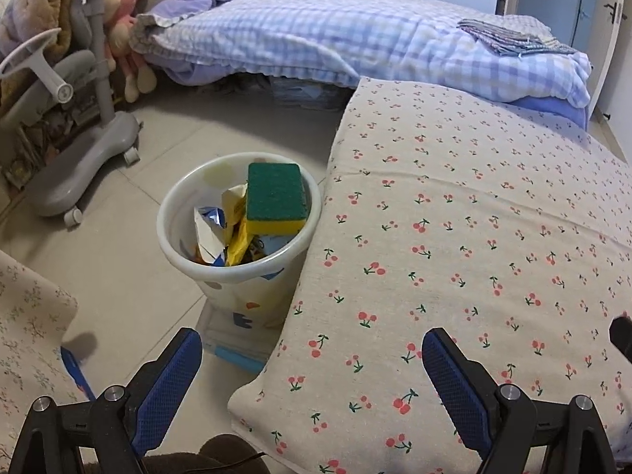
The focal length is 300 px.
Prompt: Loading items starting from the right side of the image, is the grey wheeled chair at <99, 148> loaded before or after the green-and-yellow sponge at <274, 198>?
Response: After

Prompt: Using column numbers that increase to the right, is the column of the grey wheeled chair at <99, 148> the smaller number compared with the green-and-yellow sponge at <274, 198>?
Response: Yes

